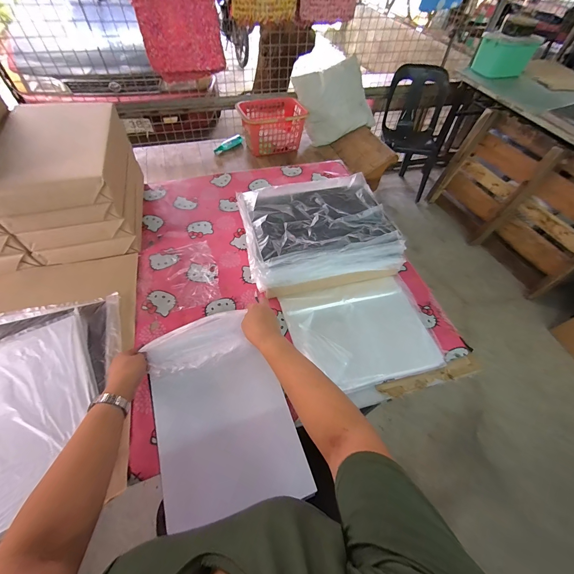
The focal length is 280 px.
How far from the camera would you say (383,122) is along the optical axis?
196.7 centimetres

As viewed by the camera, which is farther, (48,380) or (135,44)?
(135,44)

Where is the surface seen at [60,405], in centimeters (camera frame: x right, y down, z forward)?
(-46.1, 24.0, 56.4)

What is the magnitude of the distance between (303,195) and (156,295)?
0.502m

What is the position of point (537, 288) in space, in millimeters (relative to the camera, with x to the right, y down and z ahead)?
(1387, 11, 1538)

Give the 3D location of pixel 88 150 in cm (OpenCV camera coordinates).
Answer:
(-48.5, -33.4, 67.7)

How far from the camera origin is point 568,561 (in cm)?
107.7

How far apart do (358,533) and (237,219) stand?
0.823 metres

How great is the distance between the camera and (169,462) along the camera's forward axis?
511 millimetres

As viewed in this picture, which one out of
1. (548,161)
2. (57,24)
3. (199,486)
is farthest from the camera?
(548,161)

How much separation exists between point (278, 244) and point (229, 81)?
148.3cm

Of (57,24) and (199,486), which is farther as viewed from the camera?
(57,24)

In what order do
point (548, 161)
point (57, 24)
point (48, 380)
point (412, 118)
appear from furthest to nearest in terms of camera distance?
point (412, 118)
point (548, 161)
point (57, 24)
point (48, 380)

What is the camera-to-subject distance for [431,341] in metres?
0.667

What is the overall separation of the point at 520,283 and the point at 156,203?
194.3cm

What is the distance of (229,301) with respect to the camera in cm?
73.8

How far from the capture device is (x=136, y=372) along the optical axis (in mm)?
516

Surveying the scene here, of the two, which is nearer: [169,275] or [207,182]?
[169,275]

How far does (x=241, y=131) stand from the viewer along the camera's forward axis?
6.001 ft

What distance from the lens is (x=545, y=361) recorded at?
134.0cm

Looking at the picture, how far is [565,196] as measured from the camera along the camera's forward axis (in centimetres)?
146.9

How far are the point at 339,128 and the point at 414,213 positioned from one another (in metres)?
0.787

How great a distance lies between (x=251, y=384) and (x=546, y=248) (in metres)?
1.821
